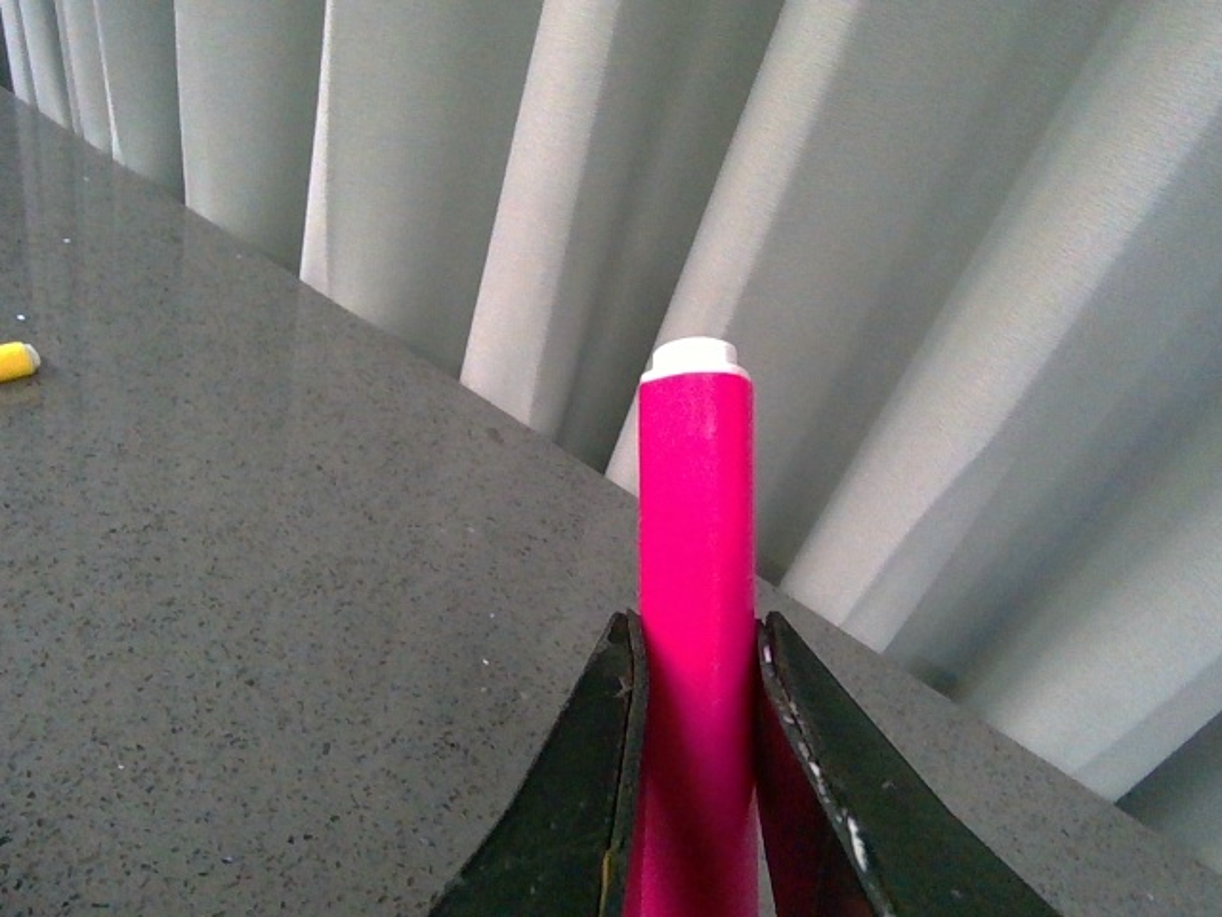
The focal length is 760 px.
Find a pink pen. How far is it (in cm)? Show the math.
Pixel: (694, 851)
Endpoints: (644, 627), (753, 627)
Size in pixels = 753 - 644 = 109 px
True size ≈ 1.3 cm
Distance = focal length * true size / size in pixels = 760 * 1.3 / 109 = 9.1 cm
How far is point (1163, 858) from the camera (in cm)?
34.7
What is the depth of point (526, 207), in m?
0.41
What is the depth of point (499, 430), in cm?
46.8
